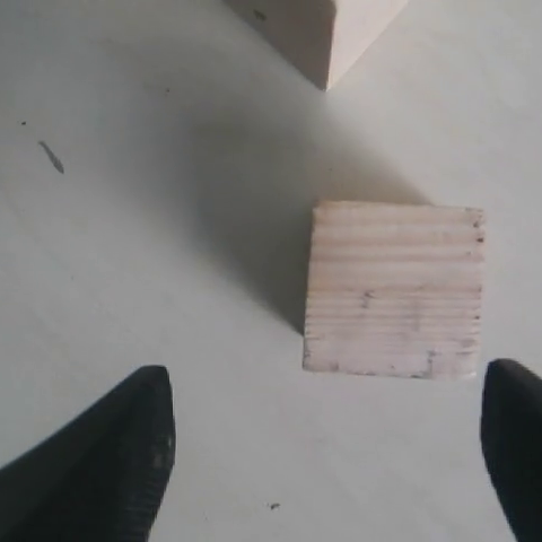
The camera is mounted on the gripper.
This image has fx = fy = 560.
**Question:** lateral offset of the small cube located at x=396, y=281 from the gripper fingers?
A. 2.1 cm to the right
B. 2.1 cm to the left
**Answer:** A.

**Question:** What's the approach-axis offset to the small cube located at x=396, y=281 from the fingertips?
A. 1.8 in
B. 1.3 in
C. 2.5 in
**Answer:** A.

